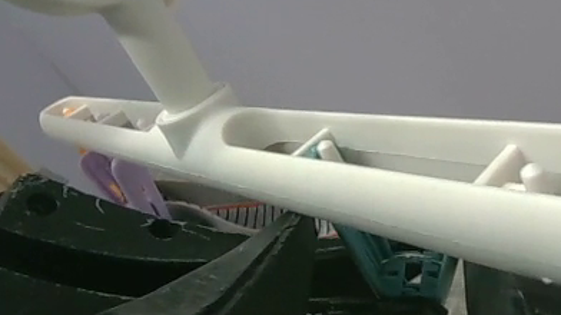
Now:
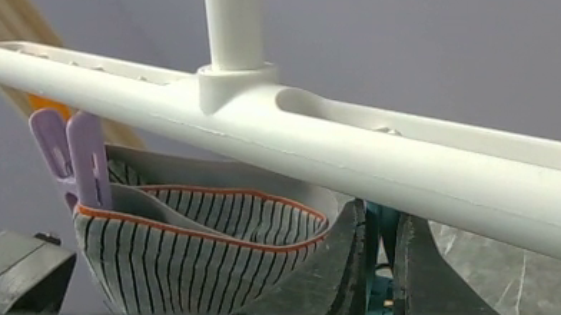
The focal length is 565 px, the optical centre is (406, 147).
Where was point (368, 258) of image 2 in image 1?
on the gripper
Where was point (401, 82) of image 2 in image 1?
[313, 75]
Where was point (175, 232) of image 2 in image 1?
moved
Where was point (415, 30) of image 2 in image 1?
[323, 23]
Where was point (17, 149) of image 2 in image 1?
out of view
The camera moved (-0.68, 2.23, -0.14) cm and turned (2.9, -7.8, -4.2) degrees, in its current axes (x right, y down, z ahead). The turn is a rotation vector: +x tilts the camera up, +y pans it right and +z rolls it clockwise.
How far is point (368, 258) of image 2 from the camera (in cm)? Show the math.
In image 1: it moves with the camera, so can't triangulate
Depth by eye ≈ 11.0 cm
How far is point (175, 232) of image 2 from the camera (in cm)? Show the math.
In image 1: it moved, so can't triangulate
Depth by eye ≈ 22.9 cm
